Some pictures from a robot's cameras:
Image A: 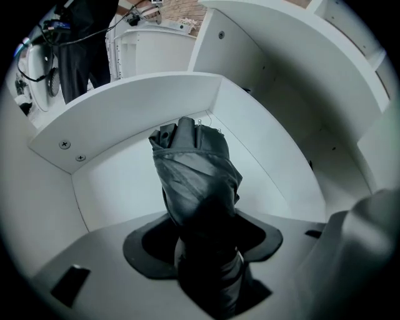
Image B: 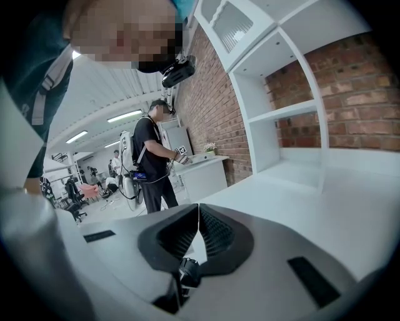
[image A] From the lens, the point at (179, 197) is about 3.1 inches away.
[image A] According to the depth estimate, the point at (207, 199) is 3.0 inches from the camera.
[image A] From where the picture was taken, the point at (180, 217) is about 3.1 inches away.
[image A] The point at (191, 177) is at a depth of 3.0 inches.
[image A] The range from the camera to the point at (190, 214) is 3.0 inches.
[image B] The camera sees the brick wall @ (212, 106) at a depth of 41.4 inches.
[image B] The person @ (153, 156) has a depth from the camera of 29.0 inches.
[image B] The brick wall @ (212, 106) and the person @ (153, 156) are 34.5 inches apart.
